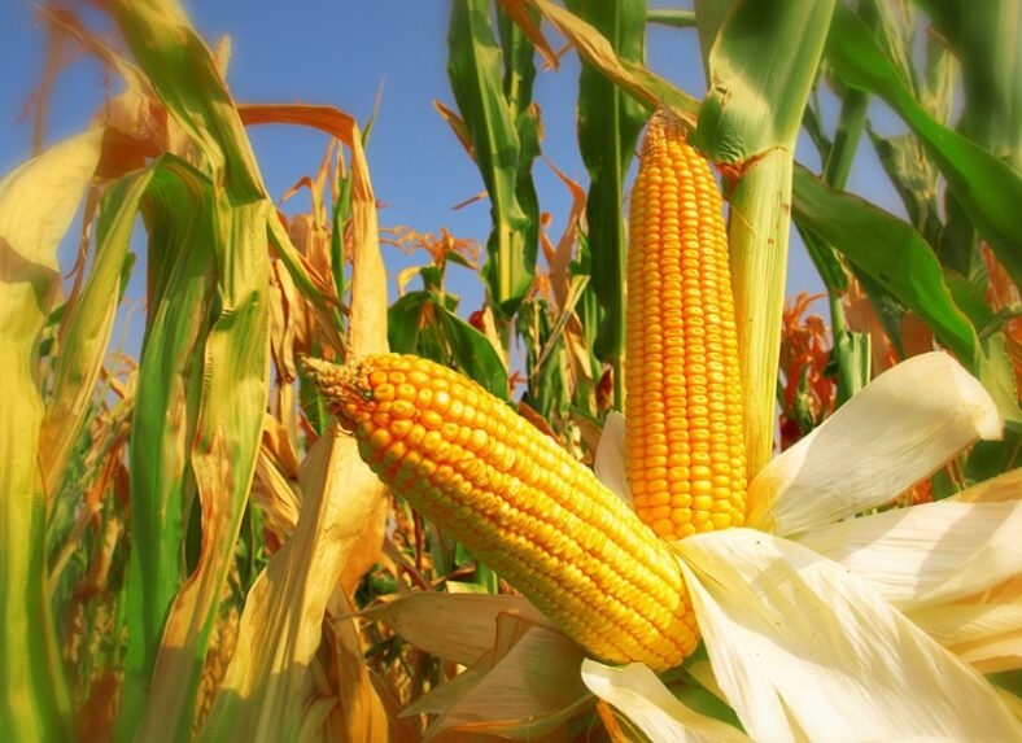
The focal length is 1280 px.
[request] What's the range from the camera to the pale husk leaf seen at 873,445? Use mm. Number only.
[reply] 540
[request] Give me the depth of the corn cob seen at 680,344. Use mm. Number only.
[reply] 548
[request] Tell me if point 751,140 is nearer to the camera than 1300 mm. Return a boolean.
[reply] True
[request] I'm wondering how far point 751,140 is from the corn cob seen at 680,344. Use mm. Number only.
[reply] 115
[request] From the camera's point of view, which is nearer: point 680,597 or point 751,8?
[reply] point 680,597
[request] In this photo, does point 283,588 lie less than 400 mm from the point the shot was taken from? Return a boolean.
[reply] False
